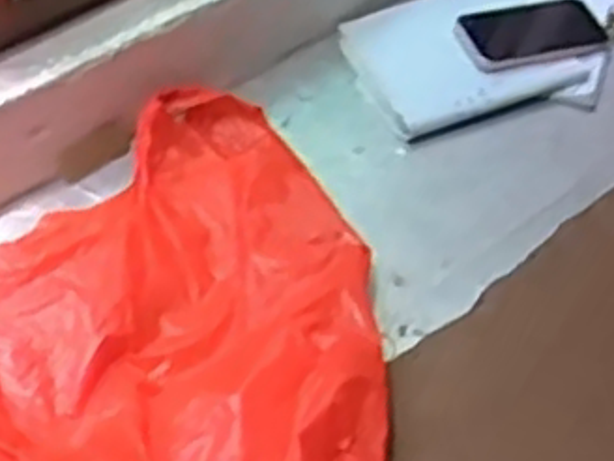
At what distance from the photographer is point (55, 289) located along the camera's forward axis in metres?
0.914

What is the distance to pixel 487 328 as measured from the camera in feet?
3.110

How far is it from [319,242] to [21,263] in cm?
24.9

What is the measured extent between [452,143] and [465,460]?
1.158ft

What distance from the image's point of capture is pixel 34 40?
38.48 inches

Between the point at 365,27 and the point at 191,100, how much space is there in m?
0.231

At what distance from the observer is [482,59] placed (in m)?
1.158

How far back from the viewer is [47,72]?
38.88 inches

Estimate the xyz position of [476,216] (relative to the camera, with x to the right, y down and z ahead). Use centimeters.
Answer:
(15.5, -1.3, 104.1)

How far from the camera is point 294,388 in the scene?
2.800 feet

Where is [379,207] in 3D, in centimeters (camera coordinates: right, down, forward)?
(6.5, -2.1, 102.5)

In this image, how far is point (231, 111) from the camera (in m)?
1.064

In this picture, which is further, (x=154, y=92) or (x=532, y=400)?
(x=154, y=92)

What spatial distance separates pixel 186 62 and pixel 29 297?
29.3 centimetres

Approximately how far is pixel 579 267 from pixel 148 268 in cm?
37.6

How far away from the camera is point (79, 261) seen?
3.082 ft

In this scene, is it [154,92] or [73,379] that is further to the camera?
[154,92]

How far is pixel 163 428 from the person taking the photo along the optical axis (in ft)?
2.815

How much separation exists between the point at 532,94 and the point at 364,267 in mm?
297

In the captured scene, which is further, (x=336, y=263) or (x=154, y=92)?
(x=154, y=92)

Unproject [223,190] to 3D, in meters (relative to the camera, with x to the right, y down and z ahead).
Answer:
(-0.074, -0.036, 1.009)
